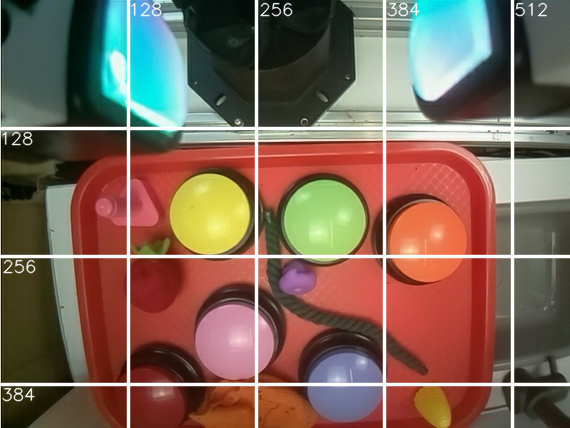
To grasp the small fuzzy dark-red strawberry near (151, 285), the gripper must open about 48 mm.
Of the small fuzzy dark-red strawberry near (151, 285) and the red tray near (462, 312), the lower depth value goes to the small fuzzy dark-red strawberry.
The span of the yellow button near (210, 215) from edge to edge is 71 mm.
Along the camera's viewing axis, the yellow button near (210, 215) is 248 mm out.
